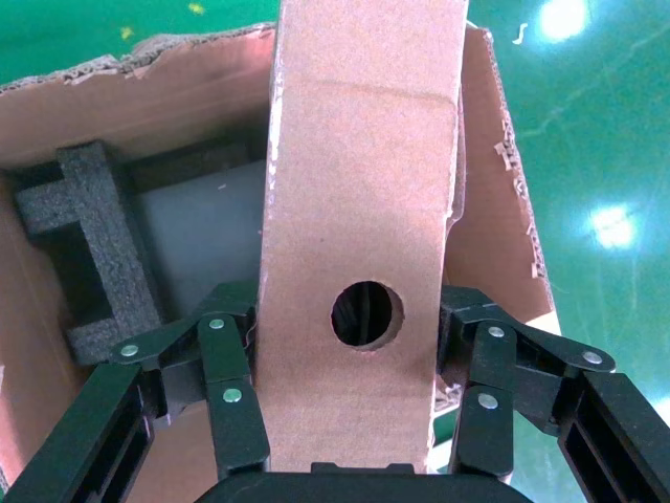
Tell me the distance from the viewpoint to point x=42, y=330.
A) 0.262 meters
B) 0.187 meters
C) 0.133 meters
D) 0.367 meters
D
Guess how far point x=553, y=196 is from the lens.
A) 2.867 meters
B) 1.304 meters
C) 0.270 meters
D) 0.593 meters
D
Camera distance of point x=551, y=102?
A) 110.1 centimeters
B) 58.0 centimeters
B
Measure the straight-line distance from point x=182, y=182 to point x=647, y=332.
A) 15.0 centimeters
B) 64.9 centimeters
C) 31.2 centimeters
B
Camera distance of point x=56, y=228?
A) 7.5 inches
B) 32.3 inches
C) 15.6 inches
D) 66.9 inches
C
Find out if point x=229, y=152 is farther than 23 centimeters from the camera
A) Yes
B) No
A
